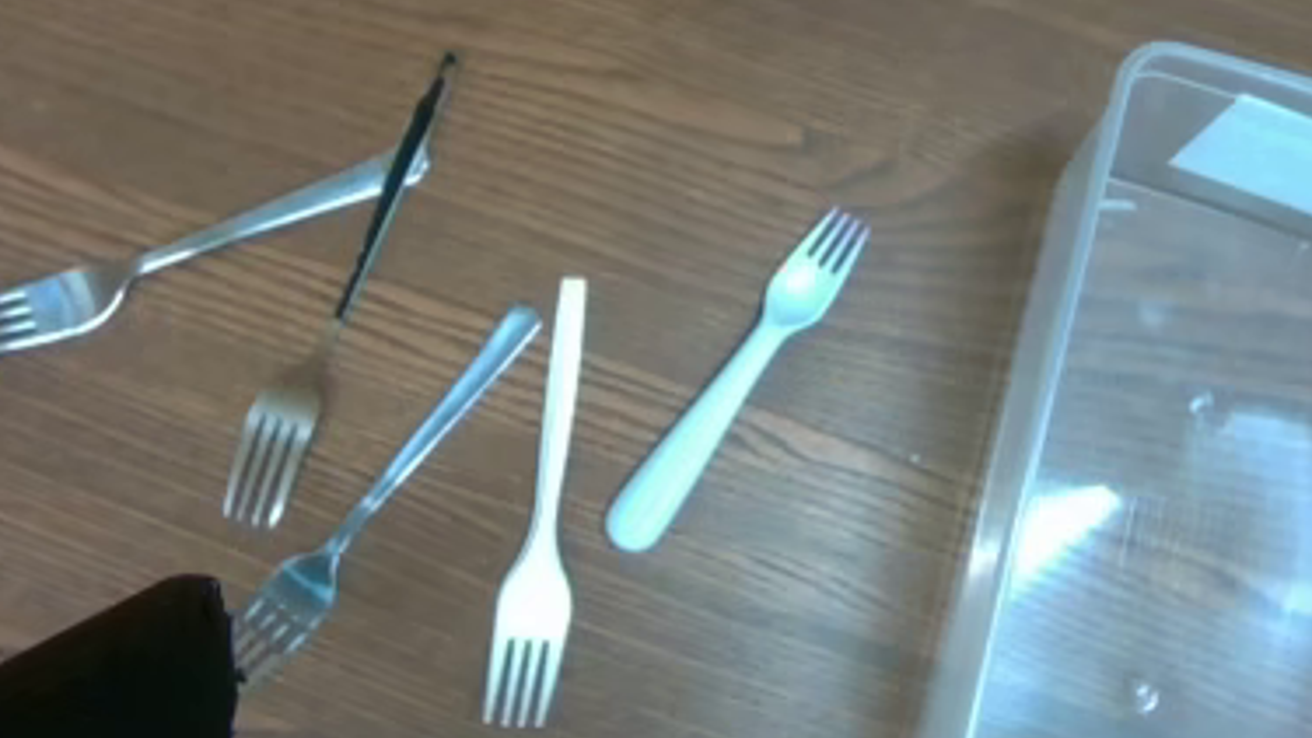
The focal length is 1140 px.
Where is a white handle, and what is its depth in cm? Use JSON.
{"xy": [652, 498], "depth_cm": 43.8}
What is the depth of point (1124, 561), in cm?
45.4
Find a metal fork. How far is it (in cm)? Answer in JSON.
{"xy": [292, 400], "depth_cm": 43.4}
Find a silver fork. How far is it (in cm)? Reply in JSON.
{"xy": [43, 313], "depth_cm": 43.4}
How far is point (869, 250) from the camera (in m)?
0.483
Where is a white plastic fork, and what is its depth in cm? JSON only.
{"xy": [533, 592], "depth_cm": 42.4}
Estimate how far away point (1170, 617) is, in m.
0.449
